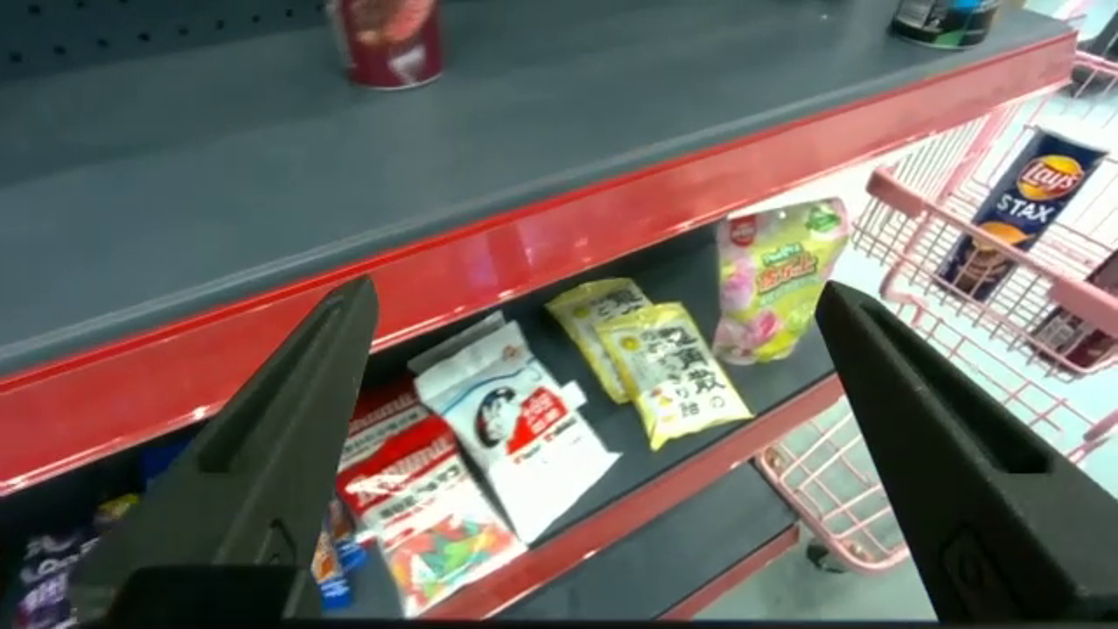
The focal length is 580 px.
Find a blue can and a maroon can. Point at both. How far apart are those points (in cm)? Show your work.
Blue can: pixel (1038, 186), depth ≈ 60.0 cm
Maroon can: pixel (386, 28), depth ≈ 33.8 cm
Difference across the image ≈ 61.0 cm
Depth difference = 60.0 - 33.8 = 26.2 cm
Total distance = √(difference across the image² + depth difference²) = √(61.0² + 26.2²) = 66.4 cm
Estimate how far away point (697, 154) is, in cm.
30.5
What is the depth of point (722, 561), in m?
0.977
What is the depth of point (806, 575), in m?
1.056
